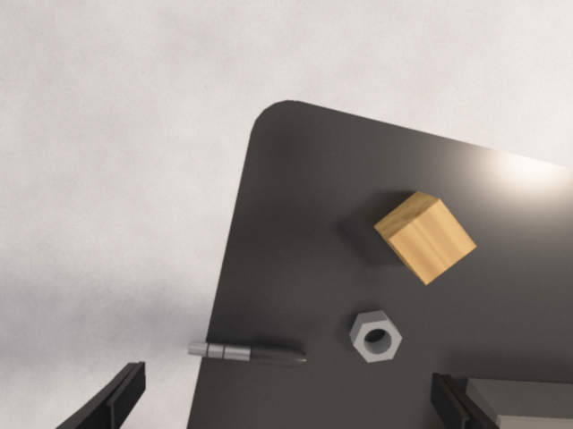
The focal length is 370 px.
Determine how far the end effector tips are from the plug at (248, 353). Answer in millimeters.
46 millimeters from the fingertips.
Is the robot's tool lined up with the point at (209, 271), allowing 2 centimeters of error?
no
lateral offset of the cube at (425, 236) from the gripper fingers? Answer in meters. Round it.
Just about 0.05 meters right.
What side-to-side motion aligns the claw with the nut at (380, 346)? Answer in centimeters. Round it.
Approximately 4 centimeters right.
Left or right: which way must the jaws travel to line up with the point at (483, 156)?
Right, I think.
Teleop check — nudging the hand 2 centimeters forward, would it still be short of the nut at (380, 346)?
yes
